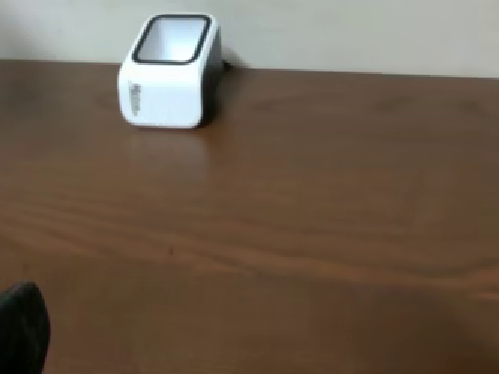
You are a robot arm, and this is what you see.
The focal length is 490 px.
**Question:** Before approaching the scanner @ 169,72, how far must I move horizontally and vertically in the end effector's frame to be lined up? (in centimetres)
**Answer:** left 11.2 centimetres and down 6.8 centimetres

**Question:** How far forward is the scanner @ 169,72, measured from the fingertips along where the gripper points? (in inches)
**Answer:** 15.3 inches

